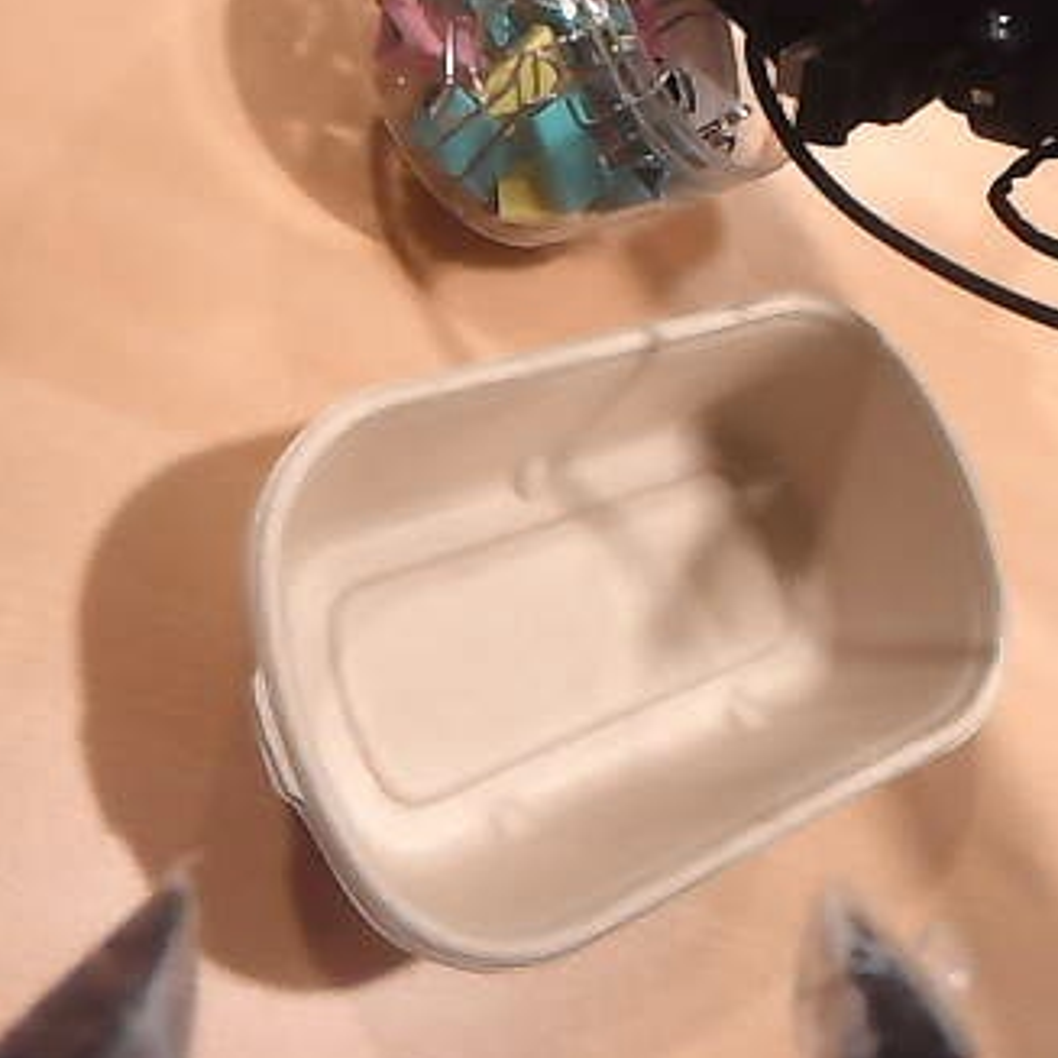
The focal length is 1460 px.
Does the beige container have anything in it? No, the beige container is open and empty, with only shadows inside.
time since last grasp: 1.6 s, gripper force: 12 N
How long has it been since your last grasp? It has been 1.6 seconds since my last grasp.
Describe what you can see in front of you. A beige, rounded rectangular container sits on a light, warm-toned surface between your two gripper fingers. Behind it is a clear container holding colourful binder clips, and a black object with a cable is at the upper right.
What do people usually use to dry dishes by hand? A tea towel
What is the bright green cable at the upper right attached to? The cable at the upper right is black, not bright green.
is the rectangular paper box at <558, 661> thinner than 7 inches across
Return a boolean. True
